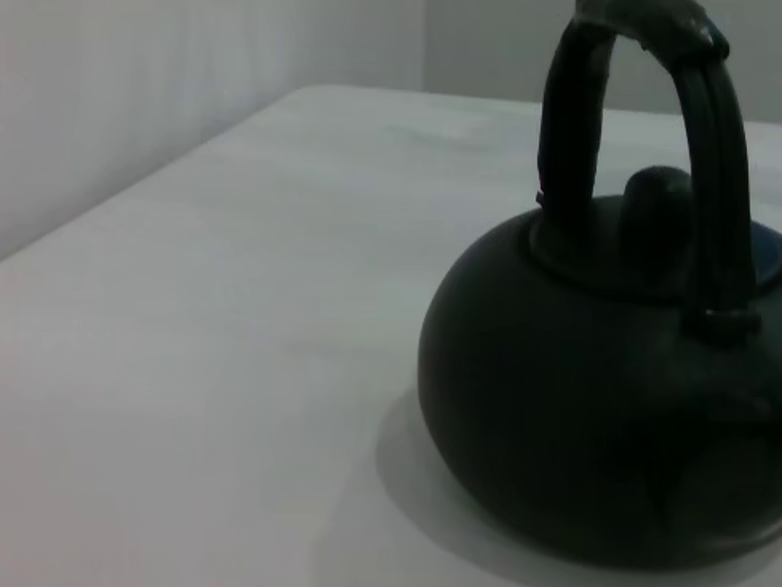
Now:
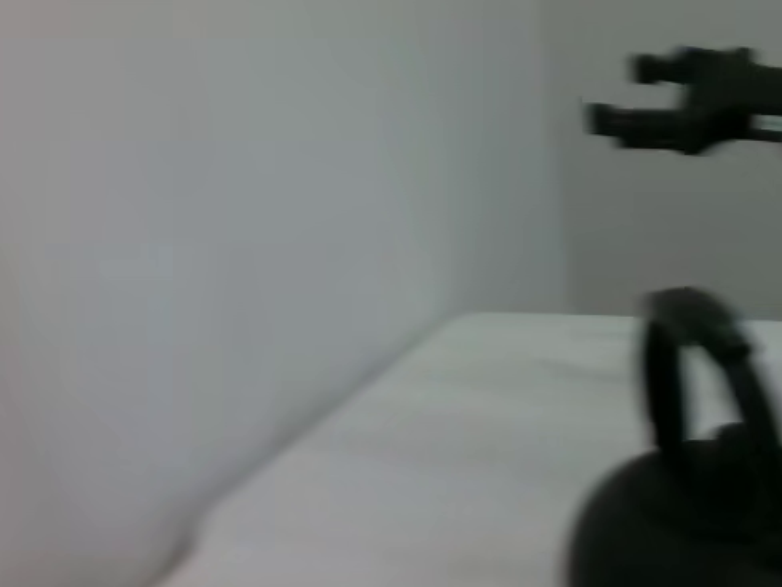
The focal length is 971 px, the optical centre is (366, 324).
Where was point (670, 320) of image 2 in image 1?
[605, 20]
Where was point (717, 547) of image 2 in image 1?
[631, 311]
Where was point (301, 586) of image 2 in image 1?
[103, 359]
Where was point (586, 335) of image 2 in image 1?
[446, 111]
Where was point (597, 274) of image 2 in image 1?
[455, 58]
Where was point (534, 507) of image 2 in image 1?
[386, 284]
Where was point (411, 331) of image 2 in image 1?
[251, 92]
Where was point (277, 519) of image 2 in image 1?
[78, 284]
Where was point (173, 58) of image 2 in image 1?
out of view
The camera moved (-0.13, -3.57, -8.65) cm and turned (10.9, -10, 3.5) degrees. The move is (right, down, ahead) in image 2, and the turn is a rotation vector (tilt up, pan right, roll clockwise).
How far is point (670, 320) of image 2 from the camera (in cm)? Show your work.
In image 1: (605, 20)
Lens distortion: small
With the camera's turn undone = (605, 20) rotated by (-10.9, 10, -3.5) degrees = (766, 183)
Parallax in y = 183 − 320 = -137 px
Pixels from centre = 183 − 324 = -141 px
Depth = (focal length × move down − pixels from centre × move ahead) / parallax = (971 × (-3.57) − (-141) × (-8.65)) / (-137) = (-3466.47 − 1219.65) / (-137) = -4686.12 / (-137) = 34.2 cm
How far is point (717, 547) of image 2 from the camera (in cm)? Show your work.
In image 1: (631, 311)
Lens distortion: small
With the camera's turn undone = (631, 311) rotated by (-10.9, 10, -3.5) degrees = (835, 480)
Parallax in x = 835 − 717 = 118 px
Pixels from centre = 835 − 366 = 469 px
Depth = (focal length × move right − pixels from centre × move ahead) / parallax = (971 × (-0.13) − 469 × (-8.65)) / 118 = (-126.23 − (-4056.85)) / 118 = 3930.62 / 118 = 33.3 cm
